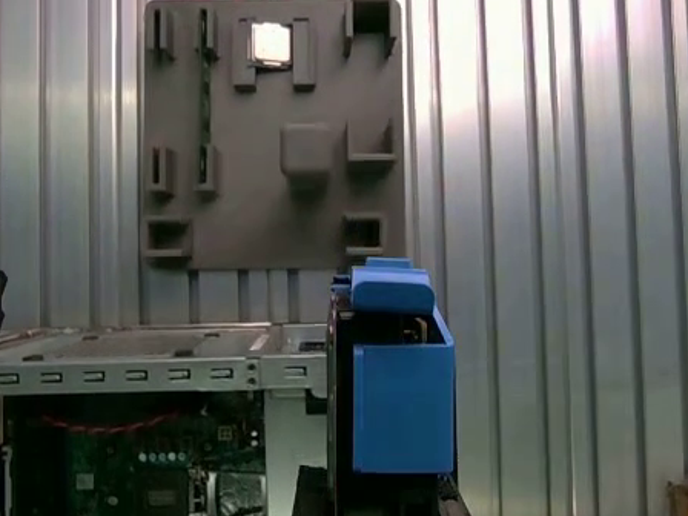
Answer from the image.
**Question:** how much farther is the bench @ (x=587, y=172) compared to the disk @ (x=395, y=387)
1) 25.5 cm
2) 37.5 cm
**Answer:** 2

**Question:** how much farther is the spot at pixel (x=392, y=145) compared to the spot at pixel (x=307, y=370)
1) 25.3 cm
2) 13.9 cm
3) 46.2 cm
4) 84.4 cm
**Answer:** 2

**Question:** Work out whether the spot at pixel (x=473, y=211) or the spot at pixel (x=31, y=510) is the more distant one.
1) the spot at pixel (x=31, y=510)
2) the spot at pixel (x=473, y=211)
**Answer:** 2

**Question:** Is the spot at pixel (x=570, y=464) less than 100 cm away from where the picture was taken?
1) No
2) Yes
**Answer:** 2

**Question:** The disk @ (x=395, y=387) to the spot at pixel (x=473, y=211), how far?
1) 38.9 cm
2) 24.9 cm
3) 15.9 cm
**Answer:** 1

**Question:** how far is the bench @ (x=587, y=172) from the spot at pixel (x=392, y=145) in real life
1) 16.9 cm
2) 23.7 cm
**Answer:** 1

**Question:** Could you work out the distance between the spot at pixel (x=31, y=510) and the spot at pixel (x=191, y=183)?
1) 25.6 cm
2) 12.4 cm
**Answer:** 1

